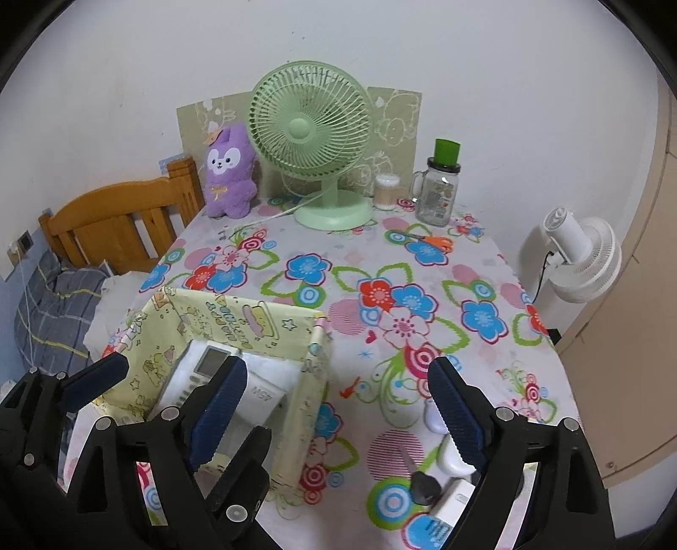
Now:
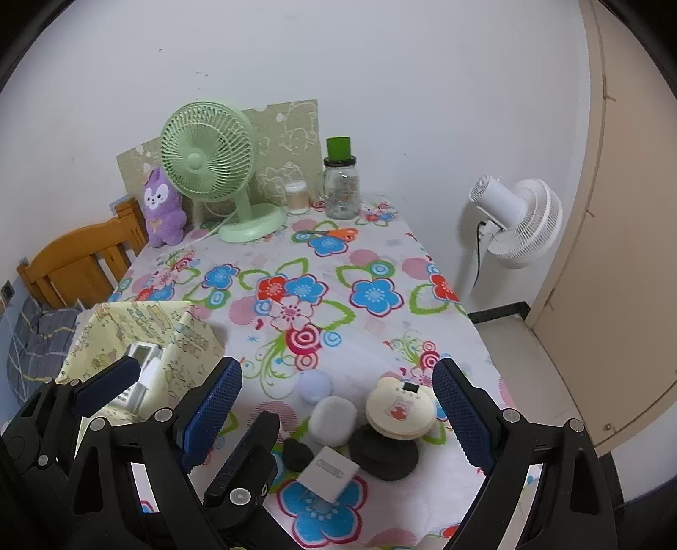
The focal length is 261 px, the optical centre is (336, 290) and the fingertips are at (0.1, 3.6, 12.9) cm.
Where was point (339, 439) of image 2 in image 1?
[469, 473]
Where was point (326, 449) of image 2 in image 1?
[465, 484]
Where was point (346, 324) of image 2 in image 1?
[462, 348]
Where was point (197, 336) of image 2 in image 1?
[323, 356]
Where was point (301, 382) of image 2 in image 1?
[426, 410]
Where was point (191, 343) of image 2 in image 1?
[318, 365]
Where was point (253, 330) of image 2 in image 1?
[363, 343]
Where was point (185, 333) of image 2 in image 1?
[318, 355]
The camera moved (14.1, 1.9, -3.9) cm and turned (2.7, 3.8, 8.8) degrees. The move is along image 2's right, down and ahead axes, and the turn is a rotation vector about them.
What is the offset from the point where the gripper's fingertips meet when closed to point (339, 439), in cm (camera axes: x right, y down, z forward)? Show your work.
In image 1: (469, 473)
Lens distortion: too large to triangulate
Depth ≈ 22.3 cm
Right of the camera ≈ 0.4 cm
Down from the camera ≈ 14.5 cm
From the fingertips = (right, down, depth) − fingertips = (0.4, 14.5, 22.3) − (0.1, 3.6, 12.9) = (0.3, 10.9, 9.4) cm
Is that point where the fingertips would close? no
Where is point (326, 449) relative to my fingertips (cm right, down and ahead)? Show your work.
In image 1: (465, 484)
Lens distortion: too large to triangulate
Depth ≈ 20.7 cm
Right of the camera ≈ -0.9 cm
Down from the camera ≈ 14.6 cm
From the fingertips = (right, down, depth) − fingertips = (-0.9, 14.6, 20.7) − (0.1, 3.6, 12.9) = (-1.0, 11.0, 7.8) cm
Is that point where the fingertips would close? no
